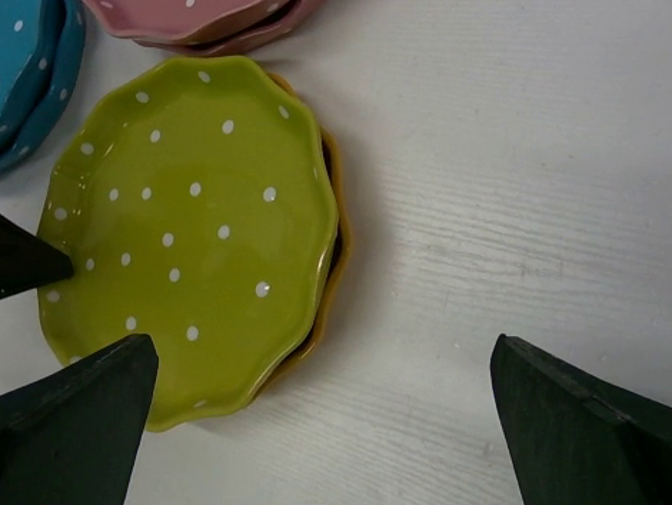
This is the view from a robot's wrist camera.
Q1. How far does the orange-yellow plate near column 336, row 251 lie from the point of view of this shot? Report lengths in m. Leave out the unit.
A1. 0.277

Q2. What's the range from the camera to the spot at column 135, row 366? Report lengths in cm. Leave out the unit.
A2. 13.4

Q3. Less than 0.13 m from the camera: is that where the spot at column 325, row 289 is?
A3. No.

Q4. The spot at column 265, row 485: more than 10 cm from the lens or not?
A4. Yes.

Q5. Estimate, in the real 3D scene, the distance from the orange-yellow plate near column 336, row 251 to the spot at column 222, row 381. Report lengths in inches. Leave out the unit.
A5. 3.4

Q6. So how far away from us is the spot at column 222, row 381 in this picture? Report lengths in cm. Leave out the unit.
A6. 27.4

